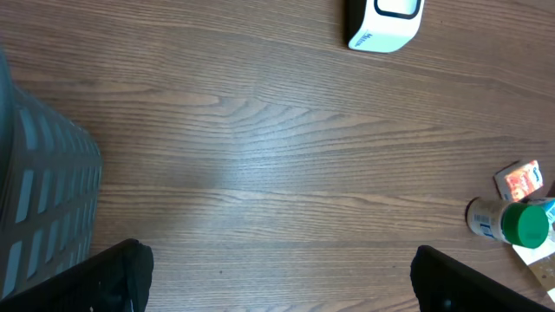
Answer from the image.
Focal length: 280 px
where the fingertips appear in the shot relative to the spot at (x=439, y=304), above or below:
above
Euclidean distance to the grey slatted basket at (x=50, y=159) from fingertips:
166mm
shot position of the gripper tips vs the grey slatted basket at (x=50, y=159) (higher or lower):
lower
